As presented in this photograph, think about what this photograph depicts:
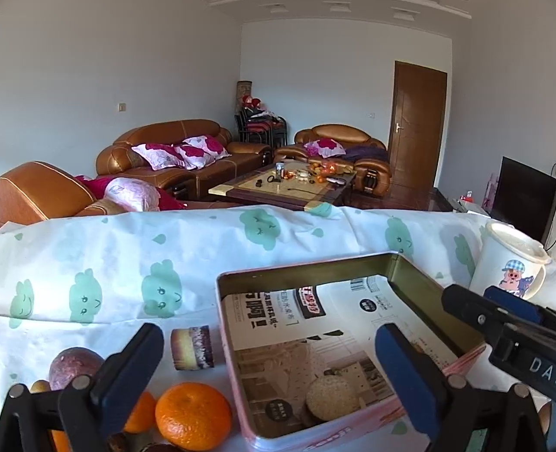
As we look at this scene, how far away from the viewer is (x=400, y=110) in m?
3.65

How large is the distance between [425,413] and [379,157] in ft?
12.07

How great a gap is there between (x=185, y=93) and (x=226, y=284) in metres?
3.58

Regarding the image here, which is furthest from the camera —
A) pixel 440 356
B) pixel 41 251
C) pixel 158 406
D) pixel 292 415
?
pixel 41 251

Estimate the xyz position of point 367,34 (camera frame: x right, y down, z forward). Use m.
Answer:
(1.463, -3.156, 3.299)

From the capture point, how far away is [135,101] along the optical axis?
7.762 feet

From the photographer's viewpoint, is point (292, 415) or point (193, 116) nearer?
point (292, 415)

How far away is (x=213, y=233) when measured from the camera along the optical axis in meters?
0.27

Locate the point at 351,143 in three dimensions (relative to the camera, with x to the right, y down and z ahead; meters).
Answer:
(1.072, -1.217, 3.656)

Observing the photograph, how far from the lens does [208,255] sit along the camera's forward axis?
263mm

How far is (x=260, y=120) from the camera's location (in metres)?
3.88

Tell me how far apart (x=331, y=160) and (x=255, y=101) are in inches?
70.38

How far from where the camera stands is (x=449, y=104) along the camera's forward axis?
329.4cm

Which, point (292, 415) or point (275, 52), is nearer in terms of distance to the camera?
point (292, 415)

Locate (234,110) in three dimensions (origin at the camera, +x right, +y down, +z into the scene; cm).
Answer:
(-72.0, -200.1, 423.4)

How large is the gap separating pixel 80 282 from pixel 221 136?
3590 mm

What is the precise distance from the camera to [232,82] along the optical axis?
13.122 ft

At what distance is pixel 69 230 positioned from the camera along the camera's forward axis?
24.8 centimetres

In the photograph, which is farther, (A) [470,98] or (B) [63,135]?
(A) [470,98]

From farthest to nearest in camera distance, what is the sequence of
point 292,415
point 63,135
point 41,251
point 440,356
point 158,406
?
point 63,135
point 41,251
point 440,356
point 292,415
point 158,406

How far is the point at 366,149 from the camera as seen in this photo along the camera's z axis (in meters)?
3.38

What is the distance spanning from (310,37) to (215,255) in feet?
15.28

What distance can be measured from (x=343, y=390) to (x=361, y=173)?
3.26 meters
